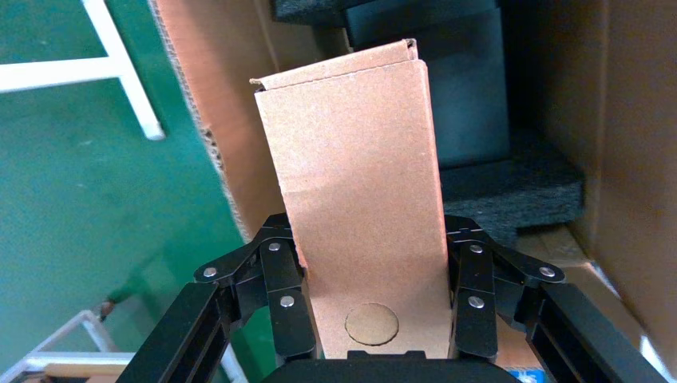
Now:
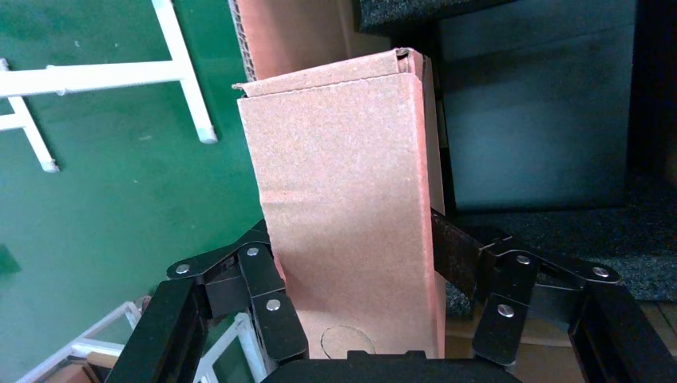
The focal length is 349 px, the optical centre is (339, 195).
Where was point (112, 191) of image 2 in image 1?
[54, 198]
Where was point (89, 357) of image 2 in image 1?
[47, 370]
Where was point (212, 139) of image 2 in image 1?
[160, 135]
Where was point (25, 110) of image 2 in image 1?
out of view
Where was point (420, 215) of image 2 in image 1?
moved
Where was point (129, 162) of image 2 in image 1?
[71, 165]
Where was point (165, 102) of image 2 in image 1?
[104, 100]
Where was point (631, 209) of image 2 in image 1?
[515, 160]
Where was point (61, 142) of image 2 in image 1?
out of view
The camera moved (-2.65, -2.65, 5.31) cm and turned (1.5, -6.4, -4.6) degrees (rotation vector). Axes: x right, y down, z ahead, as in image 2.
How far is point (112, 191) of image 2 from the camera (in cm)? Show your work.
In image 1: (54, 198)
Lens distortion: small
With the camera's turn undone = (54, 198) rotated by (-1.5, 6.4, 4.6) degrees = (114, 187)
Disparity in y = 187 - 191 = -4 px, too small to triangulate
Depth by eye ≈ 178.7 cm
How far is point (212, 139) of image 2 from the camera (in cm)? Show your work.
In image 1: (160, 135)
Lens distortion: small
With the camera's turn undone = (160, 135) rotated by (-1.5, 6.4, 4.6) degrees = (212, 135)
Disparity in y = 135 - 139 = -4 px, too small to triangulate
Depth by eye ≈ 147.1 cm
